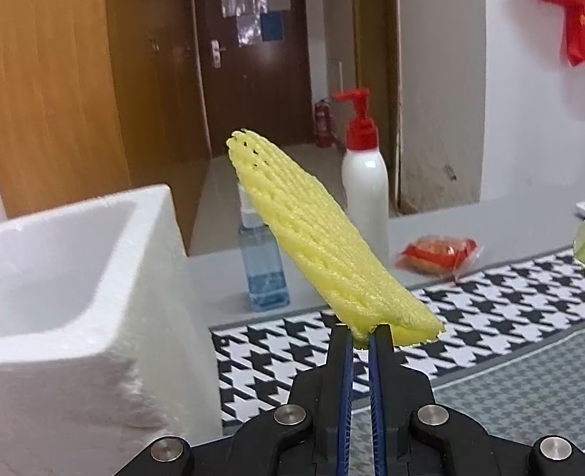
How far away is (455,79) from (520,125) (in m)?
0.323

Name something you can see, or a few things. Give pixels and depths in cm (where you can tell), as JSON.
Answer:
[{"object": "desk", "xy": [518, 385], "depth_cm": 25.7}, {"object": "red snack packet", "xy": [436, 251], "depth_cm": 40.7}, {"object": "yellow foam net", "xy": [317, 255]}, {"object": "white foam box", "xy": [32, 339], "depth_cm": 12.6}, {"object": "white pump bottle", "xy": [366, 185], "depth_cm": 32.9}, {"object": "blue spray bottle", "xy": [263, 262], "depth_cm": 37.6}]

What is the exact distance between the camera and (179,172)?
219.7 cm

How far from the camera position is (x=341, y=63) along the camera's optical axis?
3.037 m

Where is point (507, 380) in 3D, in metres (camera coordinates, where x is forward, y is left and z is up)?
(0.263, -0.164, -0.114)

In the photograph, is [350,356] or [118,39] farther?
[118,39]

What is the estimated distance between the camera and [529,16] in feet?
3.558

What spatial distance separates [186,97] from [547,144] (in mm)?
2391

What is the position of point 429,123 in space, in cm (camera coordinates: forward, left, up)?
(173.2, -63.0, 54.2)

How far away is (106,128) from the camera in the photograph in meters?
1.219

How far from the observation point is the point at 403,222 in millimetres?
520

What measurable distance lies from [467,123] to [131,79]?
131.8 cm

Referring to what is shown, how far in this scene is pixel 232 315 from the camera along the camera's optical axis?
0.395 meters

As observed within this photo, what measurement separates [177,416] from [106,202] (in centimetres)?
15.5

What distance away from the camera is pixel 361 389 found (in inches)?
11.30

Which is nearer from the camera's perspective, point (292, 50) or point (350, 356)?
point (350, 356)

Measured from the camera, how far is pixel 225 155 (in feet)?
12.556
